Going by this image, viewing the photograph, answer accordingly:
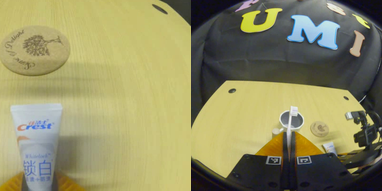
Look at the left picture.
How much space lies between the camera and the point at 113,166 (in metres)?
0.15

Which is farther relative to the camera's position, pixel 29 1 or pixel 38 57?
pixel 29 1

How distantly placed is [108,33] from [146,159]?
0.689 ft

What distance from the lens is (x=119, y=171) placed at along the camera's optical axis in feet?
0.50

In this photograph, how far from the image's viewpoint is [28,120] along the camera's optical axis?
10.6 centimetres

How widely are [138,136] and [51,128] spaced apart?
0.364 feet

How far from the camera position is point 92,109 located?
0.558ft

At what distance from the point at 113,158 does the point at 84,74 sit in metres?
0.12

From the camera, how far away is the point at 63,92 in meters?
0.17

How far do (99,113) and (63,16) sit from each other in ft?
0.63

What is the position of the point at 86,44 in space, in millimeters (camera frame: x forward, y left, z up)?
(209, 7, 82)

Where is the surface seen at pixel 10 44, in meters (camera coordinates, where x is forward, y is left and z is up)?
(0.171, 0.105, 0.082)

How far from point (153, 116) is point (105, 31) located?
0.16 metres

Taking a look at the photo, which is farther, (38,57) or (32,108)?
(38,57)

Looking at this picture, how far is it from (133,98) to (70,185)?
0.444 feet

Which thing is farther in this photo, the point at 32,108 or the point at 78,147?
the point at 78,147

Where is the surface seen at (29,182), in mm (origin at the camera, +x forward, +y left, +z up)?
(100, 50, -84)

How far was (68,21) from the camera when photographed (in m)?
0.22

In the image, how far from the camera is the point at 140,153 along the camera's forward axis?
0.17 metres

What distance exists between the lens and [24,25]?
198mm

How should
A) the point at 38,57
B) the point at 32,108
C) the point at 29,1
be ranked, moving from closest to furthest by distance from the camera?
the point at 32,108 → the point at 38,57 → the point at 29,1

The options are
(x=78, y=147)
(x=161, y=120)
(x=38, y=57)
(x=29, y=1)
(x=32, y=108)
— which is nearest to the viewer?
(x=32, y=108)

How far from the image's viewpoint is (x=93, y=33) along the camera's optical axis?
0.22m
